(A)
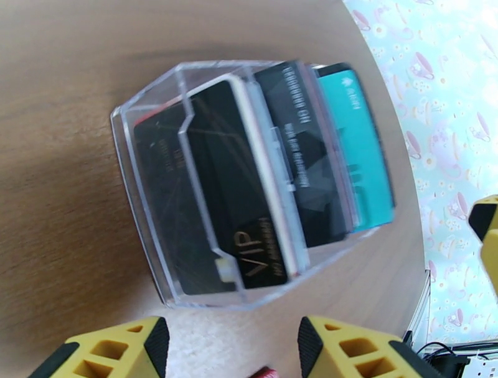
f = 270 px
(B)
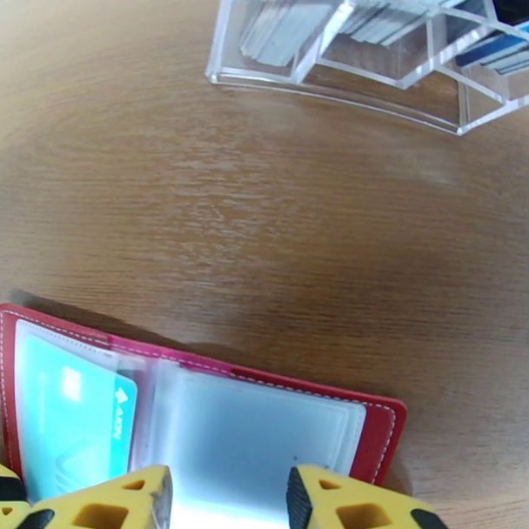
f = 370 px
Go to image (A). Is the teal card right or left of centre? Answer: right
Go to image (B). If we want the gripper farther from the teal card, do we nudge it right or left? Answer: right
